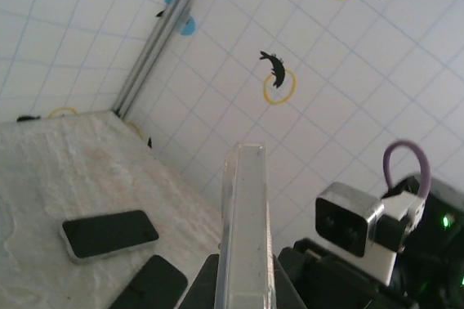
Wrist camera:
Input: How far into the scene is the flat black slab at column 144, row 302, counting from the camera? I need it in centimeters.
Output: 45 cm
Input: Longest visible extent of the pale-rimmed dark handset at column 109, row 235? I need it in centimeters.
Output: 14 cm
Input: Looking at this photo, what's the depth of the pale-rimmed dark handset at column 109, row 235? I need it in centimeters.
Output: 49 cm
